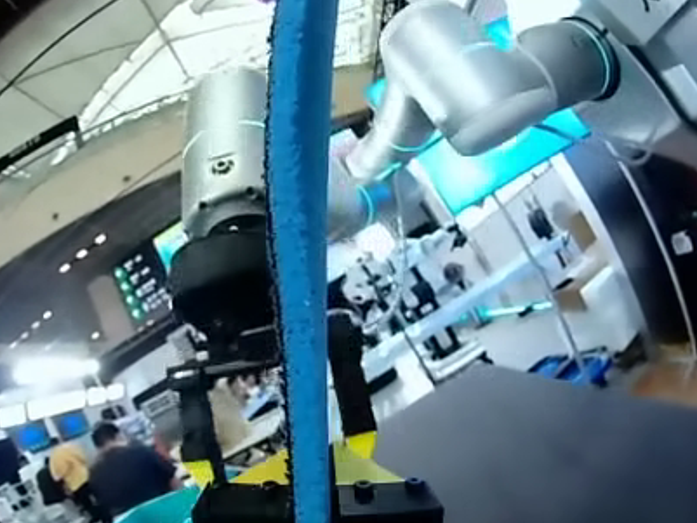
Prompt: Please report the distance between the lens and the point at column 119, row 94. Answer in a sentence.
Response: The point at column 119, row 94 has a depth from the camera of 4.426 m.

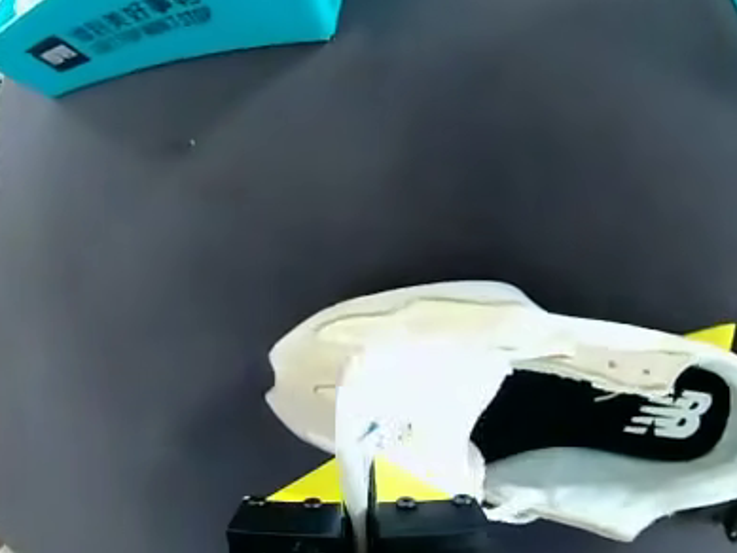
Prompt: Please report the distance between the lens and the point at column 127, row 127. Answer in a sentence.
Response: The point at column 127, row 127 has a depth from the camera of 0.301 m.

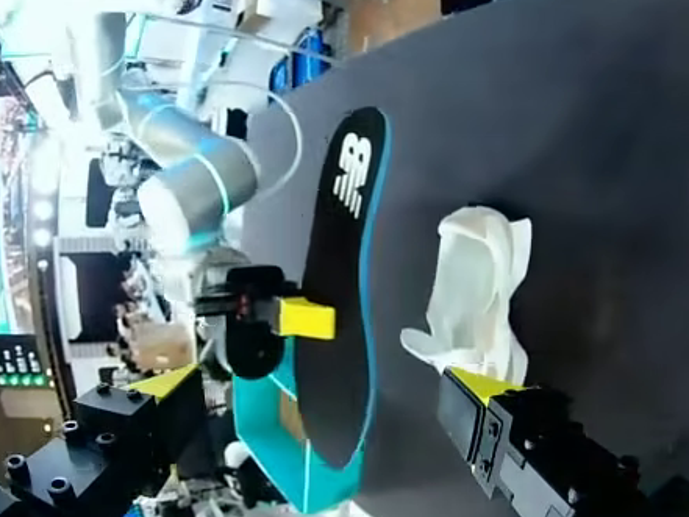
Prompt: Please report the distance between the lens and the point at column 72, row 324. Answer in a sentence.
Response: The point at column 72, row 324 has a depth from the camera of 4.777 m.

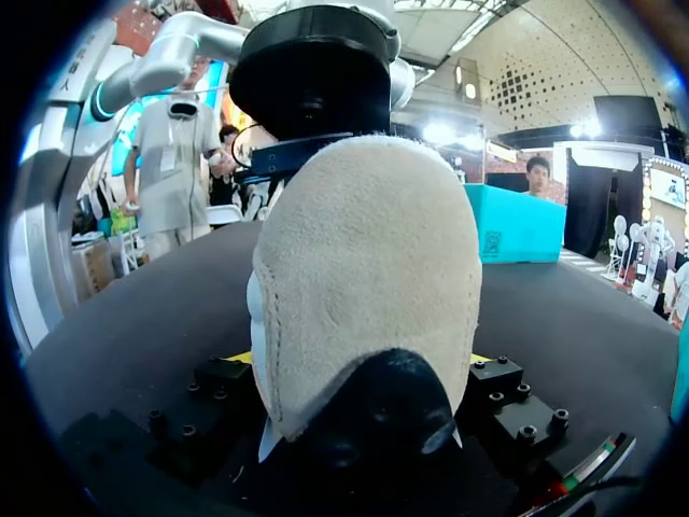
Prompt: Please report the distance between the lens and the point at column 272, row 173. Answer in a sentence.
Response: The point at column 272, row 173 has a depth from the camera of 0.120 m.

